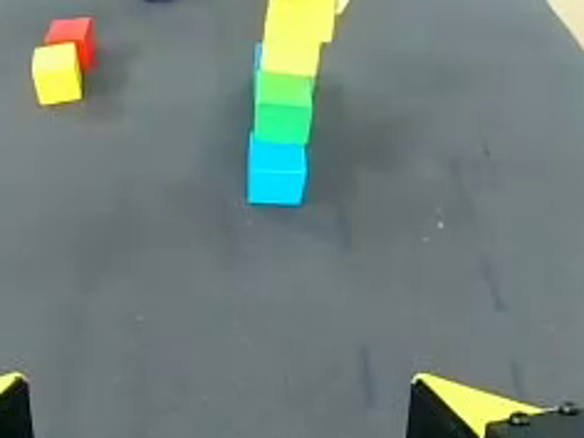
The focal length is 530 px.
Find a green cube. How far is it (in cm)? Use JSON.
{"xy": [285, 107], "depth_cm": 27.0}
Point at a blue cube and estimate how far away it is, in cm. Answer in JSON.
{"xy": [275, 181], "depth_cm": 29.0}
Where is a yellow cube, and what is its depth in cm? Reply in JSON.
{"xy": [55, 63], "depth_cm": 33.6}
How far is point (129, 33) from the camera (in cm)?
41.2
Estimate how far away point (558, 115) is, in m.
0.37
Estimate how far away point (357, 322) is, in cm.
25.5
